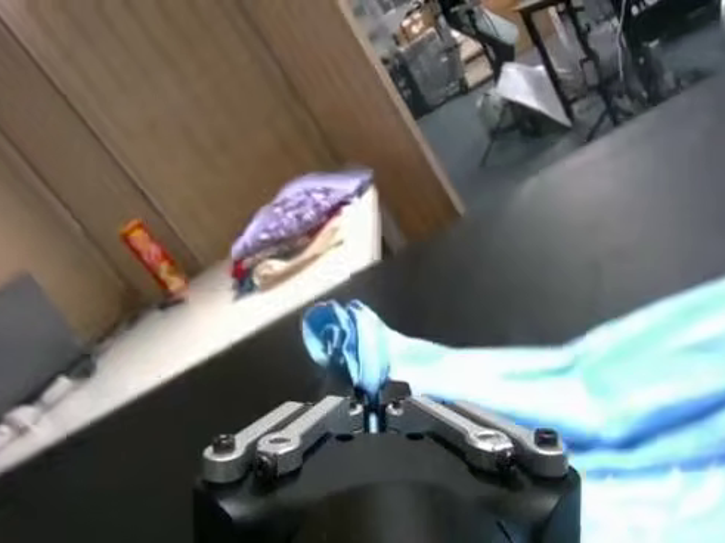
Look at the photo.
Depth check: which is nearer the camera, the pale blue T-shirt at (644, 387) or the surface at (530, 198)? the pale blue T-shirt at (644, 387)
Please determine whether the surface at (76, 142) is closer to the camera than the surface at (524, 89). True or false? true
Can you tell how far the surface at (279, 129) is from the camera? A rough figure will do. approximately 131 centimeters
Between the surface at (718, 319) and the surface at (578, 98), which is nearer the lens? the surface at (718, 319)
